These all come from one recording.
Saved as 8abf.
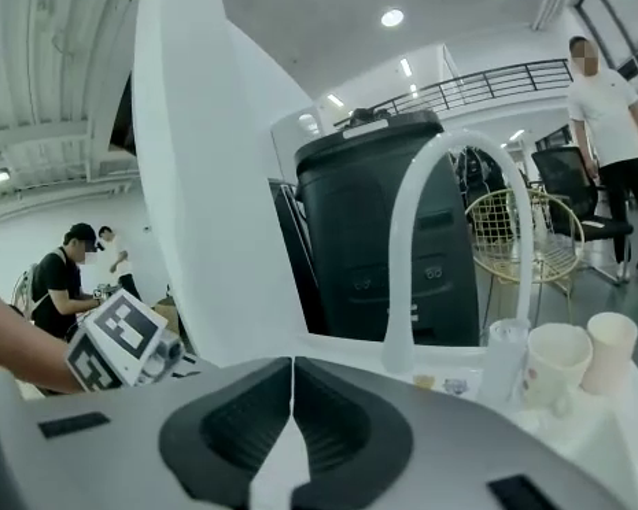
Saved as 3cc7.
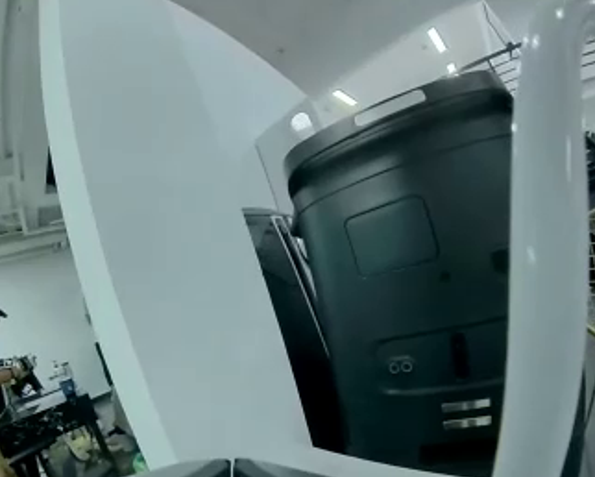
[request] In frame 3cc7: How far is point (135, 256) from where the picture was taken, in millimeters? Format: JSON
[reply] {"answer_mm": 301}
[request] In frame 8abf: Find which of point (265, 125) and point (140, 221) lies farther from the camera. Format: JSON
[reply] {"answer": "point (140, 221)"}
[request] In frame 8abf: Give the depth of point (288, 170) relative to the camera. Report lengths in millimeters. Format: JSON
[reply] {"answer_mm": 1990}
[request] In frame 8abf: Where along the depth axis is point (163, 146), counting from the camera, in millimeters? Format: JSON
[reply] {"answer_mm": 315}
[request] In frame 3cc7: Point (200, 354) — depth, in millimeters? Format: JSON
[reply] {"answer_mm": 317}
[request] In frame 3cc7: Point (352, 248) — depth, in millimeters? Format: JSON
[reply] {"answer_mm": 582}
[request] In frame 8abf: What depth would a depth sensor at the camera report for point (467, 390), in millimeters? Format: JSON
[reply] {"answer_mm": 266}
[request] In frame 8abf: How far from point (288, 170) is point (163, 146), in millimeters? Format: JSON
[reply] {"answer_mm": 1792}
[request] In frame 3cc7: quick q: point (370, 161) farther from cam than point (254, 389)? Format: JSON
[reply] {"answer": true}
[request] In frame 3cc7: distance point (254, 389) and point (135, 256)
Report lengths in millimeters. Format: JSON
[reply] {"answer_mm": 250}
